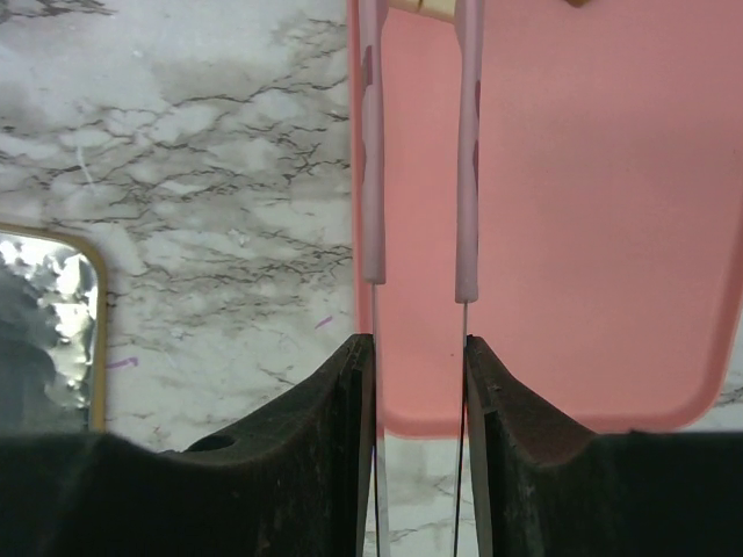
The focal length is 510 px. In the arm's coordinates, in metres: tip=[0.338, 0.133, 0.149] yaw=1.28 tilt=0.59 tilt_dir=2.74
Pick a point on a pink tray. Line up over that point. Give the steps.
Pink tray: pixel (639, 89)
Going straight down, the gripper lands at: (412, 247)
Offset right in the picture ≈ 0.117 m
Offset up in the picture ≈ 0.080 m
Picture right, in the arm's axes = (cos(yaw), sin(yaw)) = (cos(1.28), sin(1.28)) = (0.287, 0.958)
Picture up, in the arm's axes = (-sin(yaw), cos(yaw)) = (-0.958, 0.287)
Move = offset right · picture right + offset up · picture up = 0.117 · (0.287, 0.958) + 0.080 · (-0.958, 0.287) = (-0.043, 0.135) m
Target = tip + move = (0.338, 0.133) + (-0.043, 0.135) = (0.295, 0.268) m
Length of the move = √((-0.043)² + 0.135²) = 0.142 m
Lined up to begin with (within 0.02 m)? 0.142 ≥ 0.02, so no
